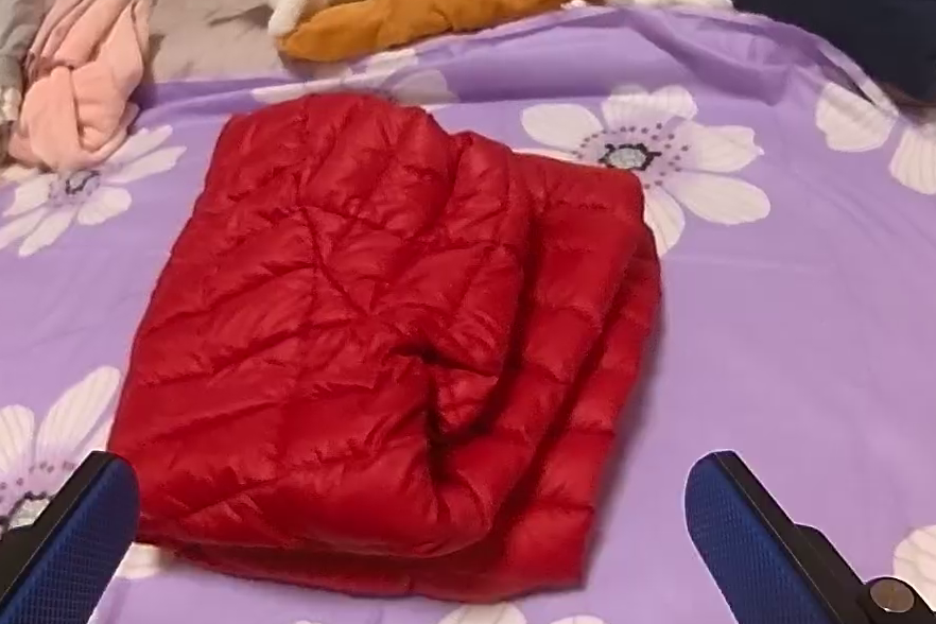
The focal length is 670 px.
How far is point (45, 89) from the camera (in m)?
0.672
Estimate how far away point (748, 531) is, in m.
0.089
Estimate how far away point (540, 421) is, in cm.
23.7
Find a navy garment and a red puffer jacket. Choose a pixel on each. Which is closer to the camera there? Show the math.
Navy garment: at (906, 2), depth ≈ 40.0 cm
Red puffer jacket: at (387, 347), depth ≈ 23.1 cm
Depths: 23.1 < 40.0
Answer: red puffer jacket
